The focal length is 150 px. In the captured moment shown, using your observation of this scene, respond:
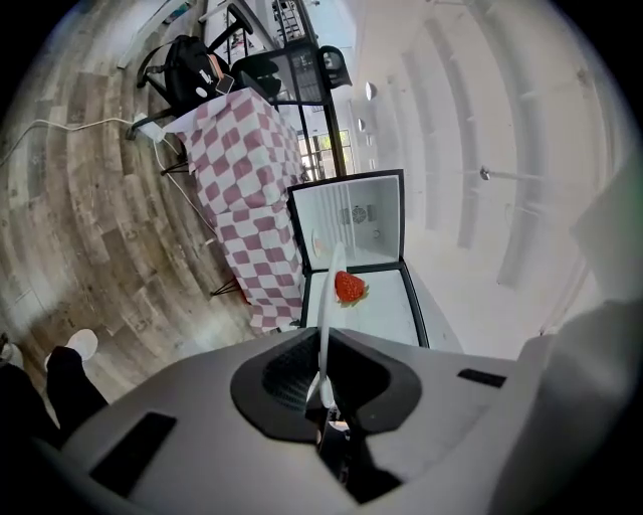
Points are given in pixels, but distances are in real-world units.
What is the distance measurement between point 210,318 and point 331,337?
117.8 cm

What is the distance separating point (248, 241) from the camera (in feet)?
1.937

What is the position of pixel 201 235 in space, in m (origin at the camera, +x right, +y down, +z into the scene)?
(-0.834, -0.140, 0.890)

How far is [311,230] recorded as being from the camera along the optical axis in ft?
2.458

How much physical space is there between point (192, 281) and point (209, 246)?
0.280 m

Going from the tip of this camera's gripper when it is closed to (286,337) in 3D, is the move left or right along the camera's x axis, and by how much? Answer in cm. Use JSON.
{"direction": "left", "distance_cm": 3.0}

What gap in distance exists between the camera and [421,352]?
62mm

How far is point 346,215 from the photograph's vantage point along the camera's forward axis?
78.8 cm

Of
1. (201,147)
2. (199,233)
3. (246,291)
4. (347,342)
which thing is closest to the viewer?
(347,342)

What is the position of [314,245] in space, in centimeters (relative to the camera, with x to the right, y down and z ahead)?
(-3.4, -5.1, 76.3)

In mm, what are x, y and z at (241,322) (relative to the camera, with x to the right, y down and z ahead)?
(-704, 584, 1185)

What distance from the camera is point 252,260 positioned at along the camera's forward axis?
0.632 metres

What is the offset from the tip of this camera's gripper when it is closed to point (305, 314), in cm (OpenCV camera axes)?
(-6.7, 16.5, 43.5)

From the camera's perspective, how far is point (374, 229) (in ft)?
2.639

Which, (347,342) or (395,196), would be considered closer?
(347,342)

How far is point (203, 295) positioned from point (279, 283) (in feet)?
2.161

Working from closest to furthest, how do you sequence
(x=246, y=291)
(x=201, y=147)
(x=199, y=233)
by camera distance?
(x=201, y=147) < (x=246, y=291) < (x=199, y=233)

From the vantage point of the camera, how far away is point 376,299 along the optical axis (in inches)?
21.75

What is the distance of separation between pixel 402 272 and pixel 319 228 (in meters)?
0.482

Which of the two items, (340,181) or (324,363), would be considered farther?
(340,181)

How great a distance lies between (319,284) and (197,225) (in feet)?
3.057

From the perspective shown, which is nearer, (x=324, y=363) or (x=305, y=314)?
(x=324, y=363)

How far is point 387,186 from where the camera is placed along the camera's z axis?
1.963 ft

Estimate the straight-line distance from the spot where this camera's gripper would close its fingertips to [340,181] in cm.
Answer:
54.2

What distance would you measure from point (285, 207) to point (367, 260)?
1.432 feet

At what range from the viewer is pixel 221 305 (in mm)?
1002

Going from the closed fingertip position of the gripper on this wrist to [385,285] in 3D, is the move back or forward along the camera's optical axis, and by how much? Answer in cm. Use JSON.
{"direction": "forward", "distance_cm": 47.0}
